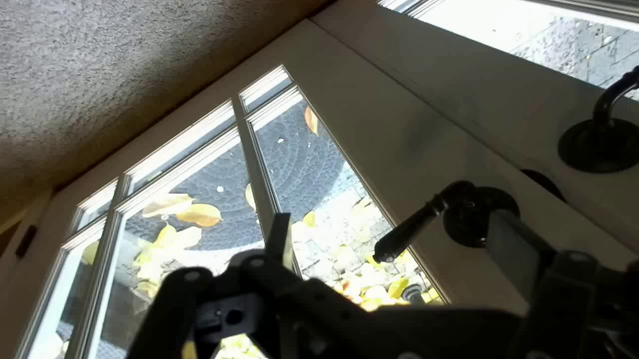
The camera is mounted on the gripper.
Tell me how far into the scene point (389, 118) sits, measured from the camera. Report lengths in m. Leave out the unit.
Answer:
0.543
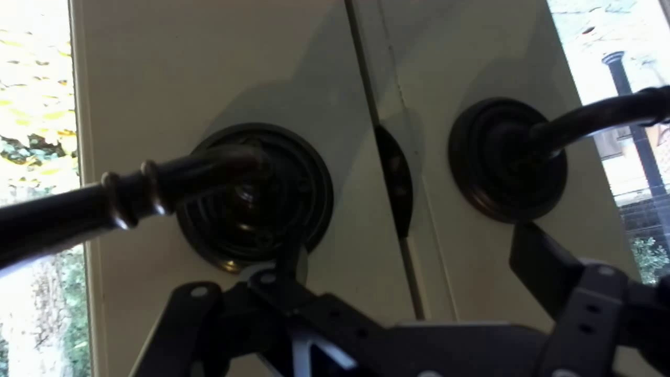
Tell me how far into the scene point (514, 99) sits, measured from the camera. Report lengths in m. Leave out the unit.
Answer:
0.215
